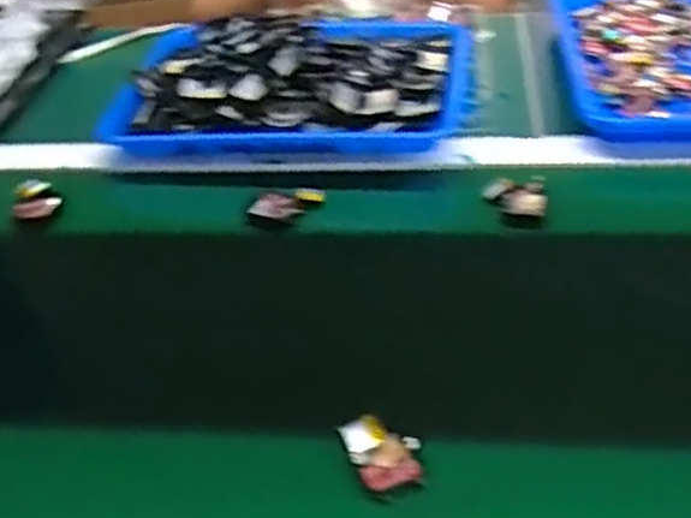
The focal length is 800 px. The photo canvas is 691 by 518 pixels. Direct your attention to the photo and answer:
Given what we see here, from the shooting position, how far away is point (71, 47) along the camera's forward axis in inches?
36.89

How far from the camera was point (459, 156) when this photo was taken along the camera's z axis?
0.700m

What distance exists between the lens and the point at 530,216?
0.649m

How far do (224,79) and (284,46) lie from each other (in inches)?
2.49

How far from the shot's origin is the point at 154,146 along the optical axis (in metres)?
0.720

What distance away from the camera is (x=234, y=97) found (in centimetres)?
72.2

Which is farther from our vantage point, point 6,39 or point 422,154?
point 6,39

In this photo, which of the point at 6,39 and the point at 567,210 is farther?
the point at 6,39

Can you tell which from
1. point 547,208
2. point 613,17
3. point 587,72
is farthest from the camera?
point 613,17

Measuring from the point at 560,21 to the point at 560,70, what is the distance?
79 mm

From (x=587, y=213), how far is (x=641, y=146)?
0.303 ft

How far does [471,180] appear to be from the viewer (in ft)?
2.258

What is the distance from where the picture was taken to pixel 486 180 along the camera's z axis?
2.252 feet

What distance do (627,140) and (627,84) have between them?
73 millimetres

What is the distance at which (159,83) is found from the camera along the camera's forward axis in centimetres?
77.0

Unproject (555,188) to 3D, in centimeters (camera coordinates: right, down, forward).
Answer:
(17.2, -5.8, 65.9)

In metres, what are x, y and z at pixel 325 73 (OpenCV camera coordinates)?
(-0.018, -0.166, 0.723)

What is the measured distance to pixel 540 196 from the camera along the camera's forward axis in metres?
0.639

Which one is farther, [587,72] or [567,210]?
[587,72]

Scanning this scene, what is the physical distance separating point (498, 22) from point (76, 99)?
1.529 ft

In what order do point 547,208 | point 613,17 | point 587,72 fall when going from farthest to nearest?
point 613,17 → point 587,72 → point 547,208

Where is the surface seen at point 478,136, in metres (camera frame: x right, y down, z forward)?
(0.117, -0.108, 0.706)

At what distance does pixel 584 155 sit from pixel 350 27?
11.55 inches
